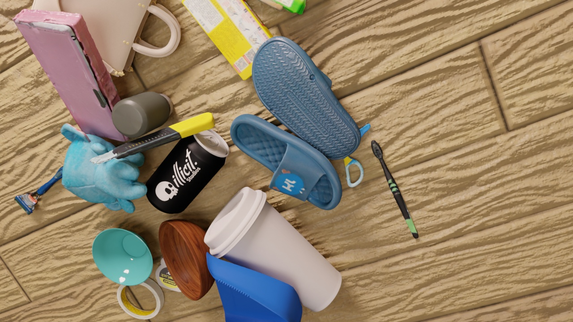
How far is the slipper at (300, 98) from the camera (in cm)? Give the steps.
Edge pixels: (258, 49), (351, 154)
Real size across the line of sight ≈ 21.3 cm
Size in the image = sqrt((351 - 258)^2 + (154 - 49)^2) = 140 px
Focal length ≈ 410 px
Depth = focal length * real size / size in the image = 410 * 21.3 / 140 = 62.4 cm
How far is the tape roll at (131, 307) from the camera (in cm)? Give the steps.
Edge pixels: (117, 297), (164, 297)
Real size across the line of sight ≈ 9.6 cm
Size in the image = 164 - 117 = 47 px
Depth = focal length * real size / size in the image = 410 * 9.6 / 47 = 83.7 cm
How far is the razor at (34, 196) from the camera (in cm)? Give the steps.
Edge pixels: (14, 199), (62, 168)
Real size across the line of sight ≈ 11.0 cm
Size in the image = sqrt((62 - 14)^2 + (199 - 168)^2) = 57 px
Depth = focal length * real size / size in the image = 410 * 11.0 / 57 = 79.1 cm
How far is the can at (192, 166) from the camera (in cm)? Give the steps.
Edge pixels: (218, 134), (154, 207)
Real size across the line of sight ≈ 16.2 cm
Size in the image = sqrt((218 - 154)^2 + (207 - 134)^2) = 97 px
Depth = focal length * real size / size in the image = 410 * 16.2 / 97 = 68.5 cm
